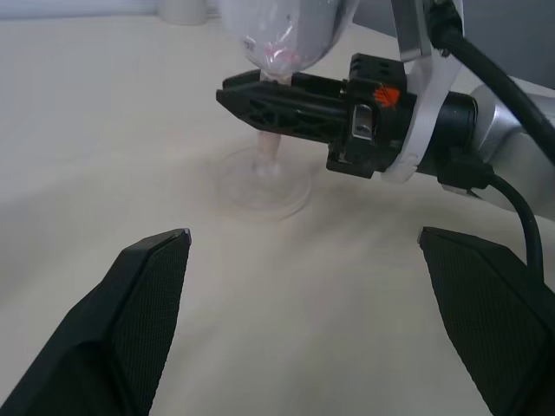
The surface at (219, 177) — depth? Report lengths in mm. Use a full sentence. In this image, the depth of the surface at (219, 177) is roughly 271 millimetres.
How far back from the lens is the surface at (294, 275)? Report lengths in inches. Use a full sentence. Seen from the camera, the surface at (294, 275) lies at a depth of 8.1 inches.
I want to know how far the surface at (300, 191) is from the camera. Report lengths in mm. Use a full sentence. The surface at (300, 191) appears at a camera distance of 269 millimetres.
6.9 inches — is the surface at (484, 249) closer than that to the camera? Yes
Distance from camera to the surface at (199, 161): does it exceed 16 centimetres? Yes
